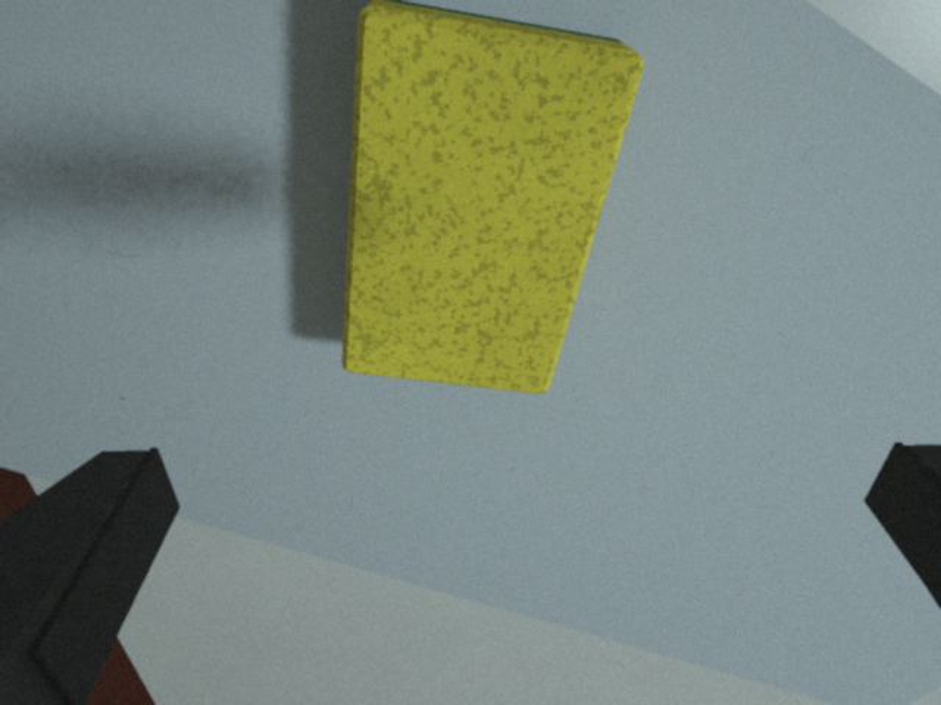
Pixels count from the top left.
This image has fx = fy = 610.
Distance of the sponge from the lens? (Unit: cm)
16.9 cm

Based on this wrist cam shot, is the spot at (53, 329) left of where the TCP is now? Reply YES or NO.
YES

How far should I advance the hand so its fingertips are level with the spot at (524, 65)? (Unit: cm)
9.8 cm

